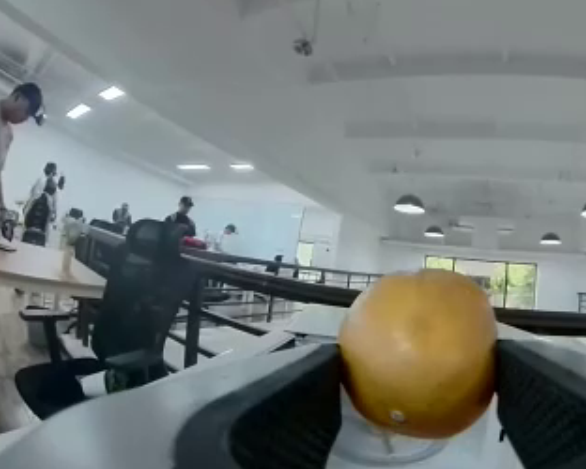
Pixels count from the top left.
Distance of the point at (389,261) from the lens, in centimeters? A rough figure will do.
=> 746 cm
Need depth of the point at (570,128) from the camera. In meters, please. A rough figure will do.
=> 2.70 m
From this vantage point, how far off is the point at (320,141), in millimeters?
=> 4787 mm
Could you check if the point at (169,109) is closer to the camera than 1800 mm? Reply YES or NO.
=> NO
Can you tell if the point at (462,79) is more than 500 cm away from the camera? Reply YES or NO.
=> NO
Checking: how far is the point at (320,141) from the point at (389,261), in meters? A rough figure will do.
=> 4.18 m
